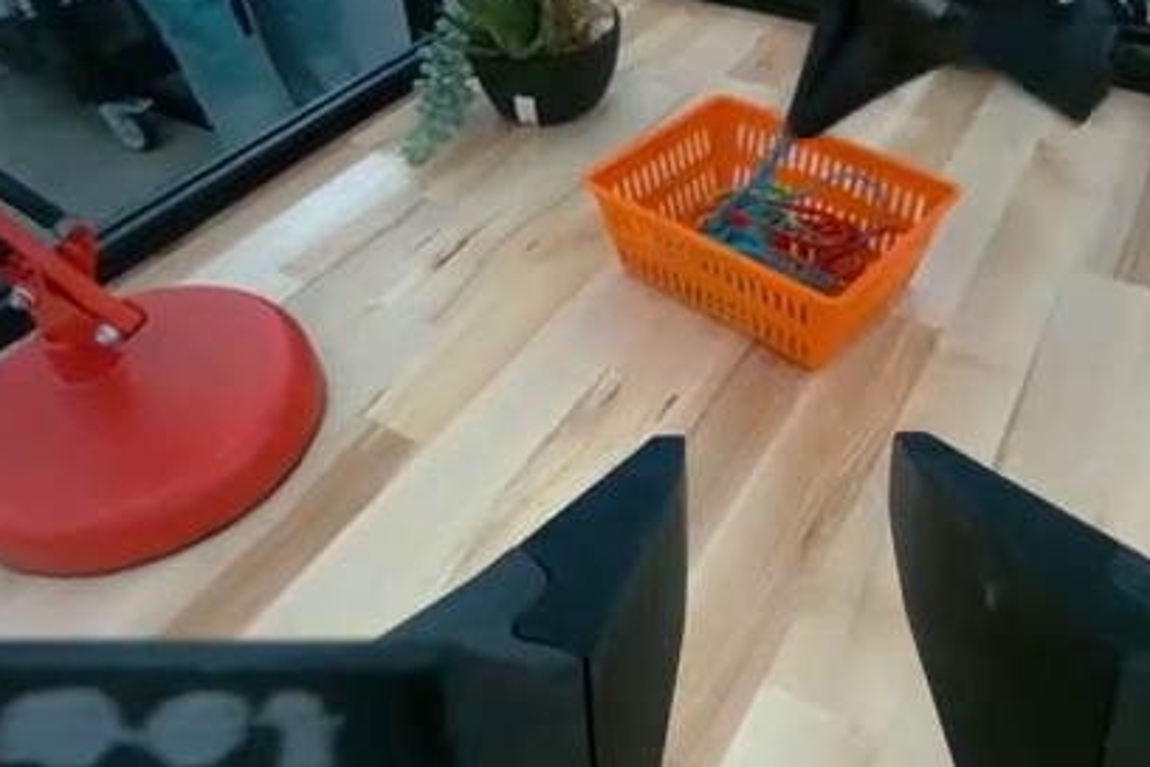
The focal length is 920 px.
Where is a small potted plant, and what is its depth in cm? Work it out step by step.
Pixel: (528, 29)
Opposite edges: (429, 43), (614, 63)
Apparent size = √((614 − 429)² + (63 − 43)²) = 186 px
True size ≈ 11.6 cm
Distance from the camera = focal length × true size ÷ apparent size = 920 × 11.6 ÷ 186 = 57.4 cm
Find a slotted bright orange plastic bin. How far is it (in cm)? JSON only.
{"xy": [697, 156], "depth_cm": 50.9}
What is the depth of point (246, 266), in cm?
49.3
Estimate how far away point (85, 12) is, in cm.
218.7
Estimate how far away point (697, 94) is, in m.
0.630
